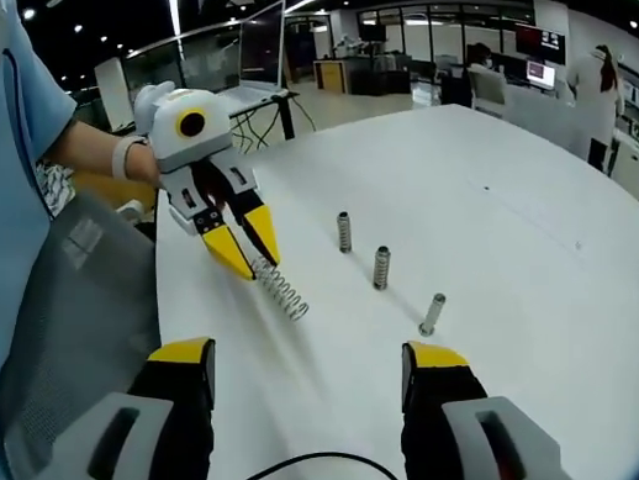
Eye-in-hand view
How far from the spot at pixel column 205, row 136 is the bare pin near column 431, row 314?
Answer:
25.9 cm
Depth estimate for the bare pin near column 431, row 314, please.
Answer:
21.8 cm
By what amount is the spot at pixel column 312, row 220 deeper than the spot at pixel column 222, row 400?
Answer:
19.8 cm
What's the z-distance of the spot at pixel column 422, row 63 from the camera?
Answer:
404.1 cm
